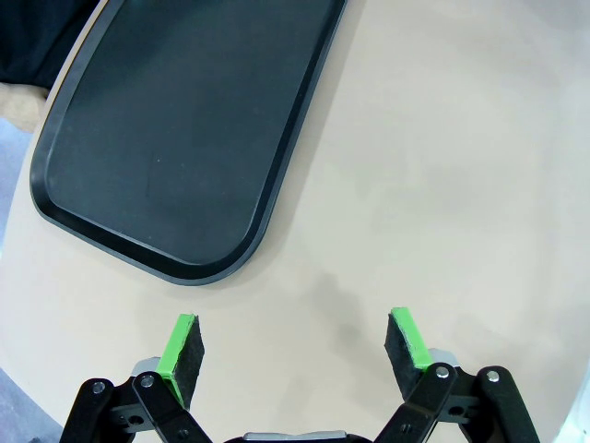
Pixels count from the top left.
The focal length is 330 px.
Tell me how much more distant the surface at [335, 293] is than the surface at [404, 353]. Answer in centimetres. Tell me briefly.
About 10.8 centimetres.
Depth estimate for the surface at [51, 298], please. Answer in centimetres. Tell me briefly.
The camera is 26.4 centimetres from the surface at [51, 298].
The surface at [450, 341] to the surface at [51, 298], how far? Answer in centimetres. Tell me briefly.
Just about 35.7 centimetres.
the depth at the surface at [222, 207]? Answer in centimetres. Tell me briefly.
About 23.9 centimetres.
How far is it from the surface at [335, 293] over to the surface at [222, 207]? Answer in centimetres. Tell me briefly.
About 10.2 centimetres, straight-line.
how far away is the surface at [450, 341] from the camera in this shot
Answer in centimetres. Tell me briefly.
21.0 centimetres, roughly.
